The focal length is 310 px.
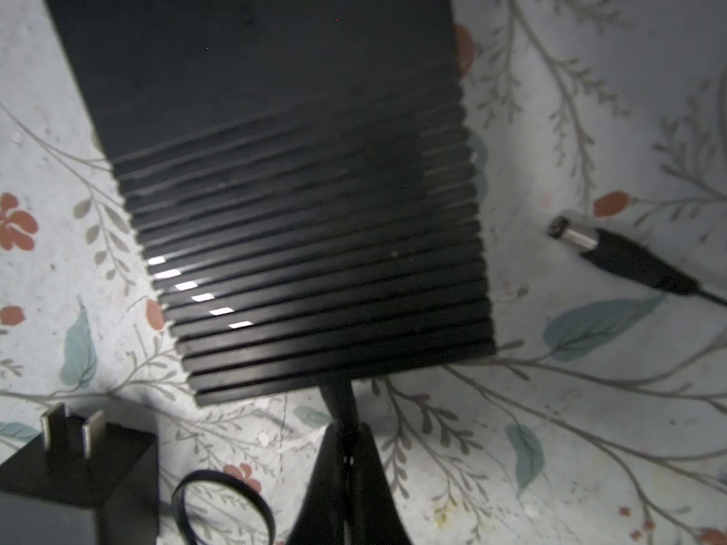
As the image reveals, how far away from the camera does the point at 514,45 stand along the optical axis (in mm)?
70

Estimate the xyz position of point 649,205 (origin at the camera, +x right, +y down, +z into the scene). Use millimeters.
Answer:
(70, -16, 79)

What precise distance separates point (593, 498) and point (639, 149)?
10.1cm

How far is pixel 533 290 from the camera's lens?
0.086 m

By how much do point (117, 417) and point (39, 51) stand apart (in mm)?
104

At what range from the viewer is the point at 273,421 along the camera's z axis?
10.1 cm

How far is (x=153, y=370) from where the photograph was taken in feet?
0.318

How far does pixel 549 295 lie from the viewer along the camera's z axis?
86 millimetres

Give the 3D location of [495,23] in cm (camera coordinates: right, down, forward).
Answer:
(2.9, -5.2, 6.9)

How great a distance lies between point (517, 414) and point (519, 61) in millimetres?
91

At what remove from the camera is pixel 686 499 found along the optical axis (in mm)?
103

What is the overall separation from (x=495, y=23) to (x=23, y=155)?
0.126 metres

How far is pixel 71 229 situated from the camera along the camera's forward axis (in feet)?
0.277

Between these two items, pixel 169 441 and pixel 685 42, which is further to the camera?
pixel 169 441

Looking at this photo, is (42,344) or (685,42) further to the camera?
(42,344)

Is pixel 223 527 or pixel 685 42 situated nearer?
pixel 685 42

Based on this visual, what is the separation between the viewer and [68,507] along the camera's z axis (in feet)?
0.263

